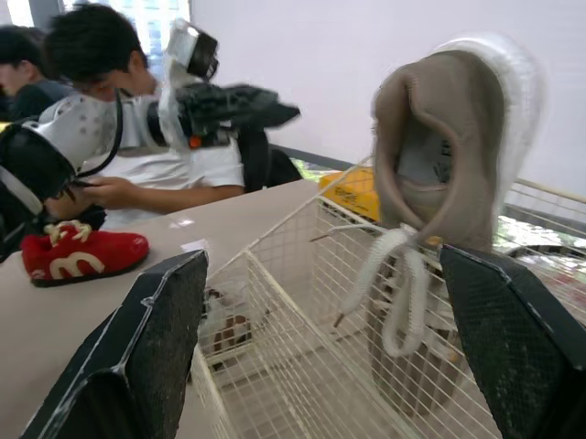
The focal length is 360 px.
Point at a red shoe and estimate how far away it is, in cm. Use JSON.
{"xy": [78, 251], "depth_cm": 49.3}
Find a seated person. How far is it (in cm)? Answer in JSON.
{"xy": [102, 82], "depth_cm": 89.6}
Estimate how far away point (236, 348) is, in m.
0.372
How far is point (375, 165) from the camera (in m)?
0.215
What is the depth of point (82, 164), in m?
0.346
